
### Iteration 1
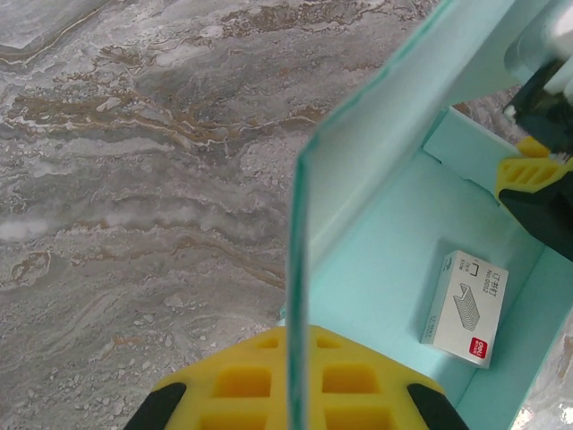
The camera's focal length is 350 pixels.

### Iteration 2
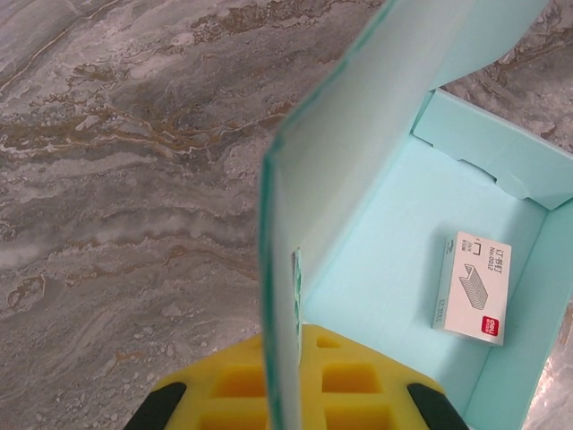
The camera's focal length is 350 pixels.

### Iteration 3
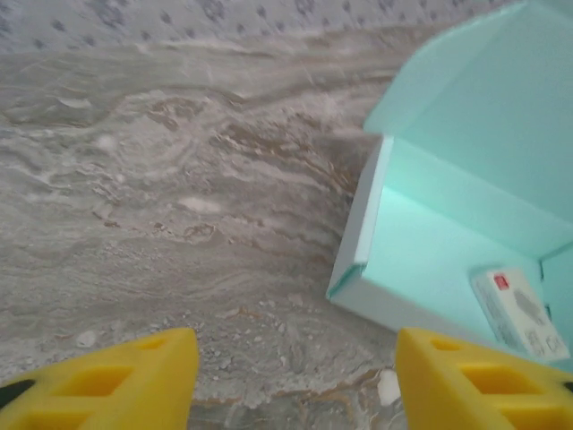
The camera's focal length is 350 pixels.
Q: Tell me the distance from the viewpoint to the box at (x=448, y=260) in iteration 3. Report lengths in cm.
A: 23.4 centimetres.
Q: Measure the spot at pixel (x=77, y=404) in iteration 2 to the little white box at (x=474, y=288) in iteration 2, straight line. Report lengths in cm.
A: 21.7 centimetres.
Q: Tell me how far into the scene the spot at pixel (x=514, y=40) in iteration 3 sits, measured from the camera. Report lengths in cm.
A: 16.5 centimetres.
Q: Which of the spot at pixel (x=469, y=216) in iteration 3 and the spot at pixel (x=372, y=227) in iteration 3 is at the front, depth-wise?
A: The spot at pixel (x=372, y=227) in iteration 3.
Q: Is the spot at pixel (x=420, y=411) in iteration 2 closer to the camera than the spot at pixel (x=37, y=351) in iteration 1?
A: Yes.
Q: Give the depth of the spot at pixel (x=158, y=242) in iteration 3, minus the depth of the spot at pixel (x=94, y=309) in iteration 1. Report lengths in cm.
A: 5.4 centimetres.
